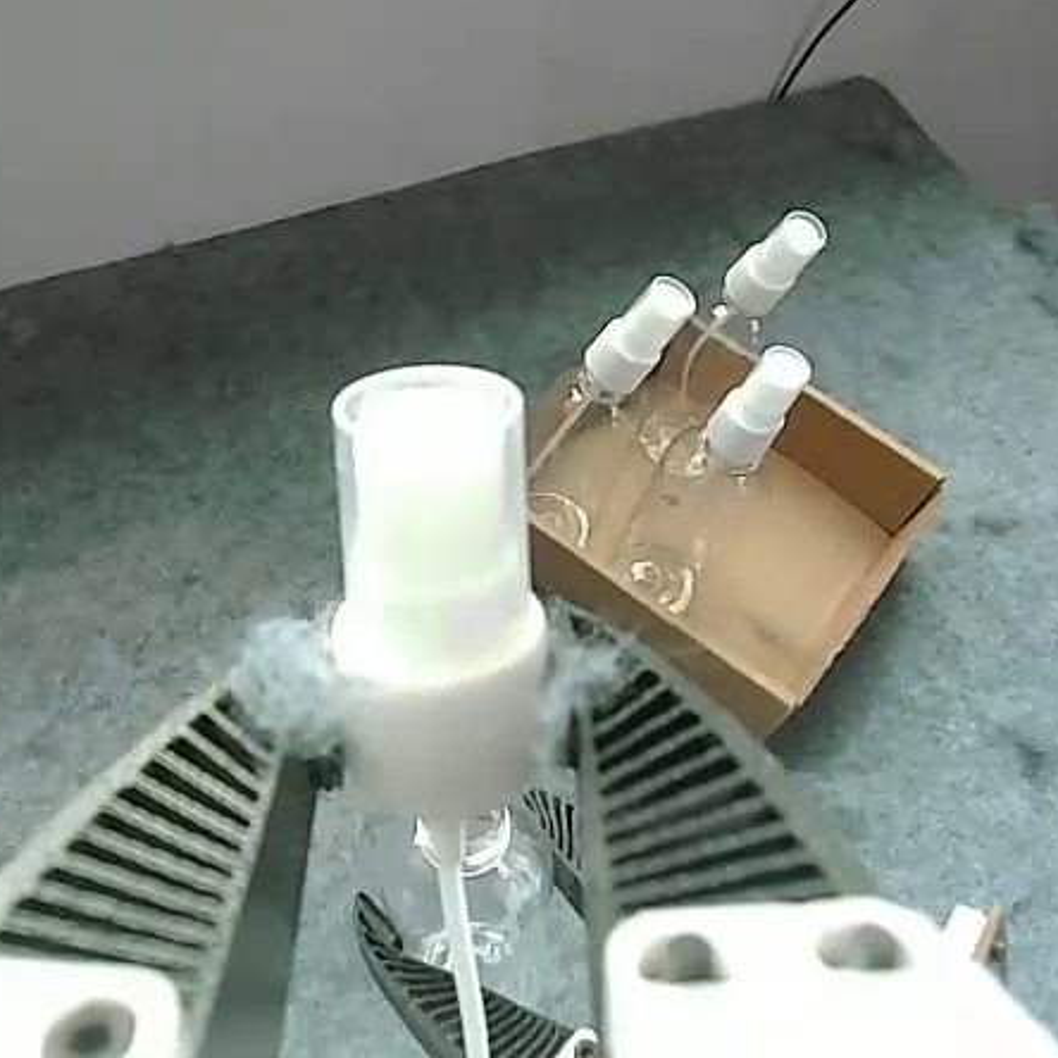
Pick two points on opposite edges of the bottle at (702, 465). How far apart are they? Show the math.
Real size ≈ 4.2 cm
Opposite edges: (672, 449), (752, 491)
Apparent size = √((752 - 672)² + (491 - 449)²) = 90 px
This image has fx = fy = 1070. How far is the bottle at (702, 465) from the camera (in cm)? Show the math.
Depth = focal length · real size / apparent size = 1070 · 4.2 / 90 = 49.9 cm
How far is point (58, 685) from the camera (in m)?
0.418
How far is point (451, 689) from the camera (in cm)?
10.9
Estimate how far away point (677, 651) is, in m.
0.428
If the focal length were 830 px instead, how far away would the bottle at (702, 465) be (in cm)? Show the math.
Depth = focal length · real size / apparent size = 830 · 4.2 / 90 = 38.7 cm
